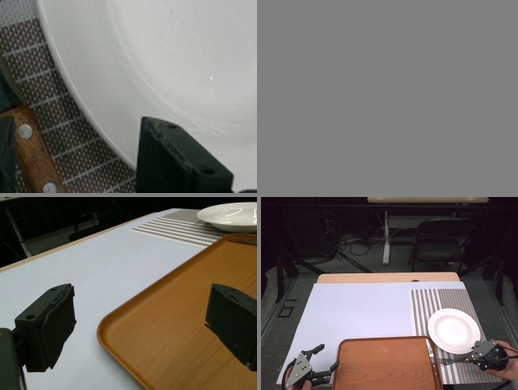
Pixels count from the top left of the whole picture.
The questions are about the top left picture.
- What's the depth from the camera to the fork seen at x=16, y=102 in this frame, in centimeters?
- 14 centimeters
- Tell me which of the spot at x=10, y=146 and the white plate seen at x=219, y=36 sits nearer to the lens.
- The spot at x=10, y=146
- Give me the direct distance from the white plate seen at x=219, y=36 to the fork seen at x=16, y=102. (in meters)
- 0.12 meters
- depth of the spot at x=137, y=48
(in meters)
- 0.18 meters
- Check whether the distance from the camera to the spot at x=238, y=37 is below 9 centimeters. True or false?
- False
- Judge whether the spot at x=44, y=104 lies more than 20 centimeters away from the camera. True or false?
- False
